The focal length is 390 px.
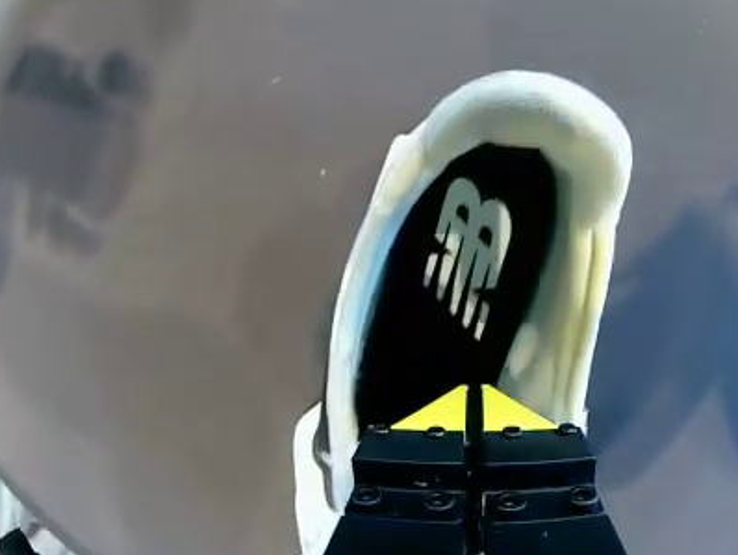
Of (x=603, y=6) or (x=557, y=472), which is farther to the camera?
(x=603, y=6)

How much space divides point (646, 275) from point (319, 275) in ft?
0.568

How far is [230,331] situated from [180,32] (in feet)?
0.588

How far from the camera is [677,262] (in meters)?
0.168

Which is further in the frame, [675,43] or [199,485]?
[199,485]

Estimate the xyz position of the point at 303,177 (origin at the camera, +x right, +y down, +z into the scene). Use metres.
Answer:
(-0.034, -0.048, 0.188)

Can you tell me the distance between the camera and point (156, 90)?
0.194 meters

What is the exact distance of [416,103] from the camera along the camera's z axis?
0.580 feet

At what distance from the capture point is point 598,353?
18.1cm

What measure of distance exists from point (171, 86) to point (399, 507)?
23.4cm

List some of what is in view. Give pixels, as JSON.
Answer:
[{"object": "dark insole", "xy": [425, 325]}]

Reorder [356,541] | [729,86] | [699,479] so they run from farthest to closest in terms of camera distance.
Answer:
1. [699,479]
2. [729,86]
3. [356,541]

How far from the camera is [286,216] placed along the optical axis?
0.191 m

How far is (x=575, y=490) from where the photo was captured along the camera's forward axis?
0.214ft

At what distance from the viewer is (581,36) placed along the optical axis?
6.30 inches

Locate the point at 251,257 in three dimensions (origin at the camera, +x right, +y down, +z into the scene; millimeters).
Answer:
(-62, -9, 196)

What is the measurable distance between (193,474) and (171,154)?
19.6cm

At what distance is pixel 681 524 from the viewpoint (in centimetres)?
18.9
